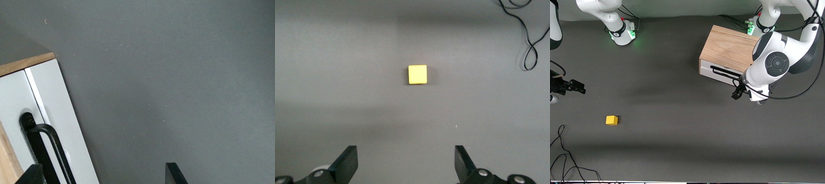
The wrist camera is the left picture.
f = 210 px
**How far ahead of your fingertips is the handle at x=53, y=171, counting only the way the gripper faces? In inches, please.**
5.3 inches

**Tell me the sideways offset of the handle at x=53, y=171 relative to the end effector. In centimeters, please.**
8.3 centimeters to the left

